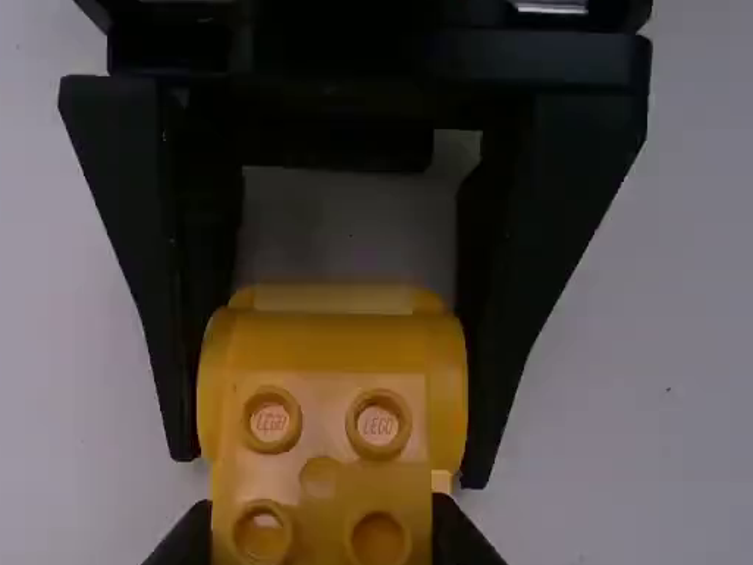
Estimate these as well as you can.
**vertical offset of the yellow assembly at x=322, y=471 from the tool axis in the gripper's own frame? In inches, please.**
0.5 up

